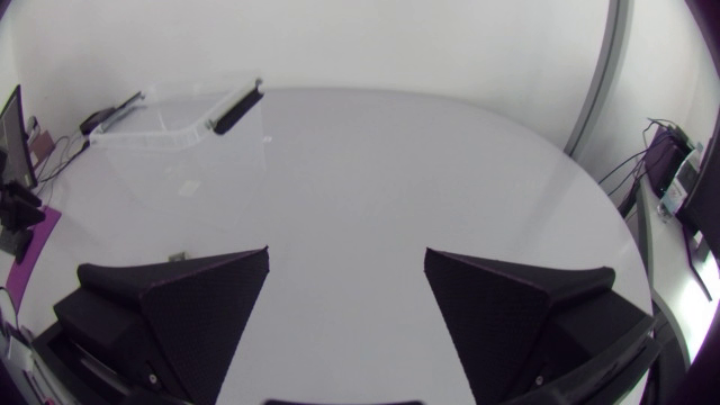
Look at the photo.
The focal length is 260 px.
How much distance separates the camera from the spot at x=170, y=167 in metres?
0.254 m

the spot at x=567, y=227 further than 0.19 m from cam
yep

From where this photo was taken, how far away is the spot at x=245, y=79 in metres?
0.340 m

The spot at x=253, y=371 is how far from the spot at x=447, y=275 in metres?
0.244 m

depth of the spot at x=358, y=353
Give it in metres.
0.227 m

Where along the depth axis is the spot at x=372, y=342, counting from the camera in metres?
0.235 m

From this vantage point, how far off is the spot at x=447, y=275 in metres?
0.083 m

